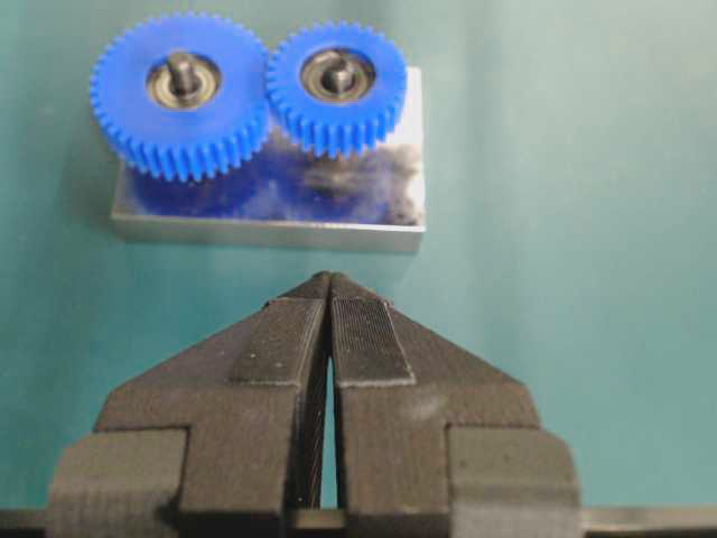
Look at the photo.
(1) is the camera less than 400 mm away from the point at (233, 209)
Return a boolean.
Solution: True
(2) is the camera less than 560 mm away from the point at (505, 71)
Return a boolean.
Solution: True
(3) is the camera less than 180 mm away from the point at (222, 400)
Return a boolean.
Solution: True
